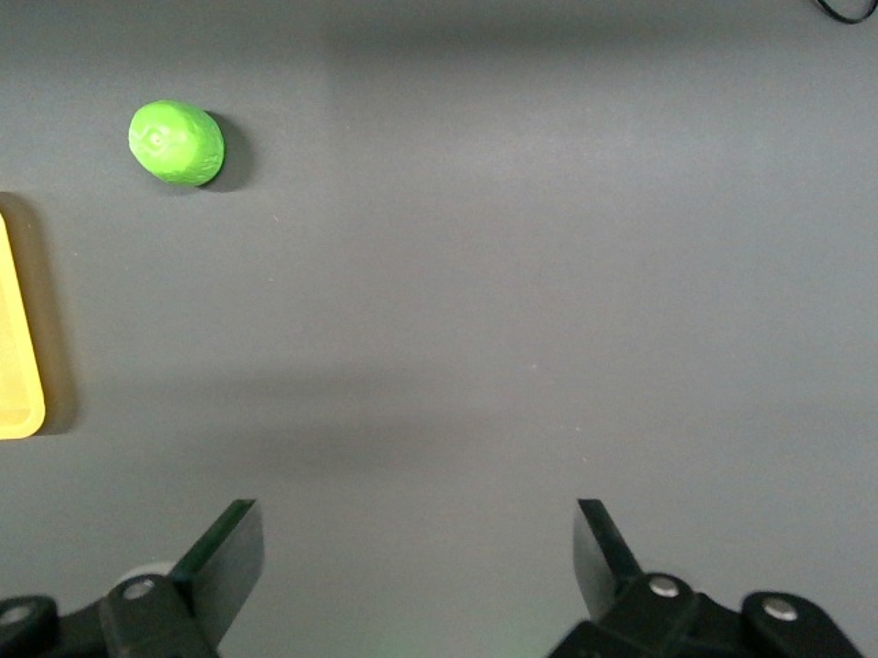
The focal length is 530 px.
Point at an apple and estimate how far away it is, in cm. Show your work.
Position in the image: (176, 144)
Edge pixels: (167, 181), (186, 105)
Span in pixels = √((186 - 167)² + (181 - 105)²) = 78 px
Physical span ≈ 7.1 cm
Distance = focal length × physical span / span in pixels = 530 × 7.1 / 78 = 48.2 cm
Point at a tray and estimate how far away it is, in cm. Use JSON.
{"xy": [17, 372], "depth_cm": 57.3}
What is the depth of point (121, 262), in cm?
55.0
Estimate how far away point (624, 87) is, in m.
0.506
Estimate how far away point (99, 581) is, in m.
0.635
